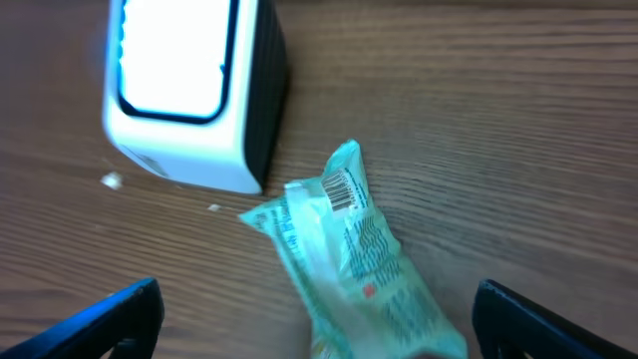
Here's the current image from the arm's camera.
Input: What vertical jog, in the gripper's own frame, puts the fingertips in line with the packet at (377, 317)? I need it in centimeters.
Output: Down 5.5cm
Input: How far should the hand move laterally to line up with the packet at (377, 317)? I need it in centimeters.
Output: Right 2.9cm
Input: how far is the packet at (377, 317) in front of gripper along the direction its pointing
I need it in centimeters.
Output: 4.2cm
